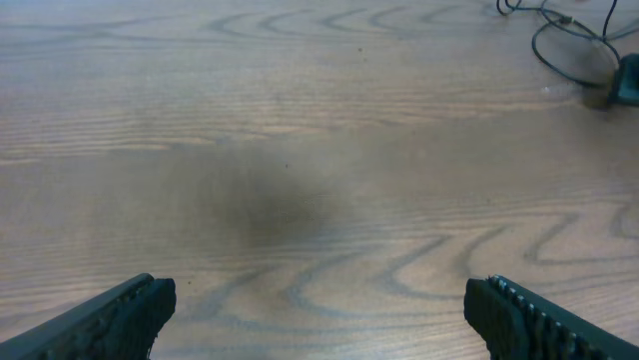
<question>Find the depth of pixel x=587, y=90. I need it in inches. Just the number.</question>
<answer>22.0</answer>
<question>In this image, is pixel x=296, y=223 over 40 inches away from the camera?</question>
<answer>No</answer>
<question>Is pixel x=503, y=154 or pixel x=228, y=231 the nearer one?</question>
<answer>pixel x=228, y=231</answer>
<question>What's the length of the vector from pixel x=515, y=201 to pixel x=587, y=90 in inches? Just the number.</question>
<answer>11.7</answer>
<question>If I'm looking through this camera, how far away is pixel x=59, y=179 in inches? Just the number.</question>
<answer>16.0</answer>
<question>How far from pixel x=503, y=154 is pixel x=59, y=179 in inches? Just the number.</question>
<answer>23.9</answer>
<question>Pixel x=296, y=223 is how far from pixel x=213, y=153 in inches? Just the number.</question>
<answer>6.0</answer>
